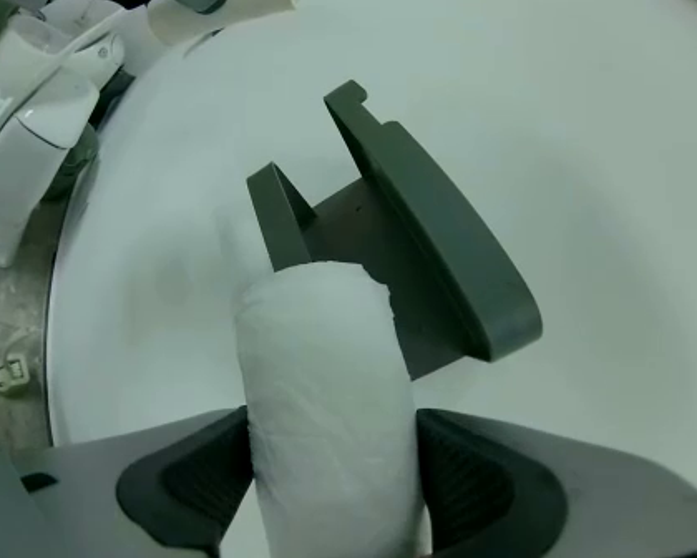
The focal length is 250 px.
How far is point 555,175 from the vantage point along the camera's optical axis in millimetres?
168

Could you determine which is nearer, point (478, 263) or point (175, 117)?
point (478, 263)

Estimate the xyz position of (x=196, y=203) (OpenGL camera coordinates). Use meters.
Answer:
(-0.208, 0.105, -0.303)

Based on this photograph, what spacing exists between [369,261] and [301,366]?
0.423 feet

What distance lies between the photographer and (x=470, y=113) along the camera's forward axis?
0.682 ft

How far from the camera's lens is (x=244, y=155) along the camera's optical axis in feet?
0.979

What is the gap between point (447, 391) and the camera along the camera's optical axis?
159 millimetres

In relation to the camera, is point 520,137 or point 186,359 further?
point 186,359

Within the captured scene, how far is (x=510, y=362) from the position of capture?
150 millimetres

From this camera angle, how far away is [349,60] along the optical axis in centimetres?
28.8

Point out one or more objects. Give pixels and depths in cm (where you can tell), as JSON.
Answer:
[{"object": "flat cover", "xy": [410, 223]}, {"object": "fresh white toilet paper roll", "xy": [329, 422], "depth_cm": 6.1}]

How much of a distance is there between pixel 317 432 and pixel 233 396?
0.656ft

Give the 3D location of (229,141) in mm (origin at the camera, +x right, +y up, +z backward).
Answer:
(-172, 203, -319)

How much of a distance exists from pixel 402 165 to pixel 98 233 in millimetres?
685

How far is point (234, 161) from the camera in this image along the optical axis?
0.301 metres

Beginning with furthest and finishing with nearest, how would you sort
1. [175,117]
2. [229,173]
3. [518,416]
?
[175,117] > [229,173] > [518,416]

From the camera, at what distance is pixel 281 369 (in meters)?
0.066

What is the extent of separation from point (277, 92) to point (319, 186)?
0.221 m
